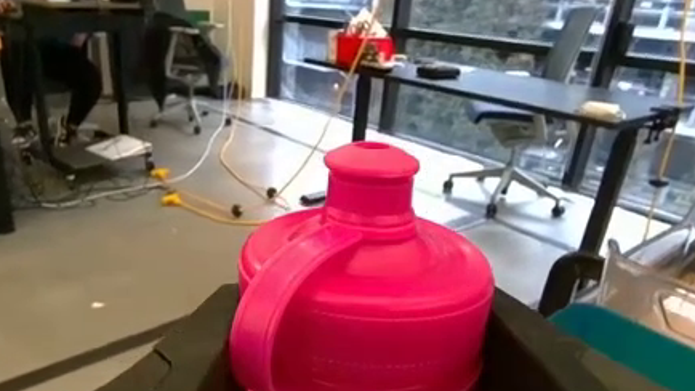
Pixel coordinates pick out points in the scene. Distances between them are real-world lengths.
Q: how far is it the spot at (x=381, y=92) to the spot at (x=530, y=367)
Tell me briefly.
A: Looks like 4.49 m.
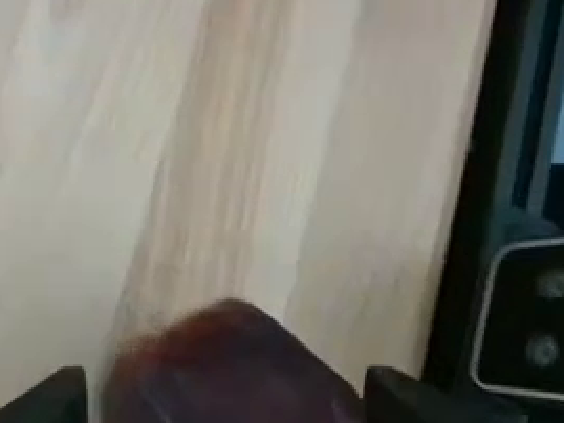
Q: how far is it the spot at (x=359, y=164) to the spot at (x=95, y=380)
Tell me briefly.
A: Looks like 0.11 m.
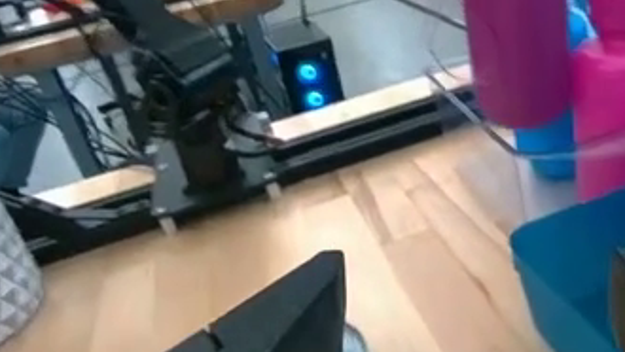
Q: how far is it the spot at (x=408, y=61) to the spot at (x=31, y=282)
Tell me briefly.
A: Looks like 3.08 m.
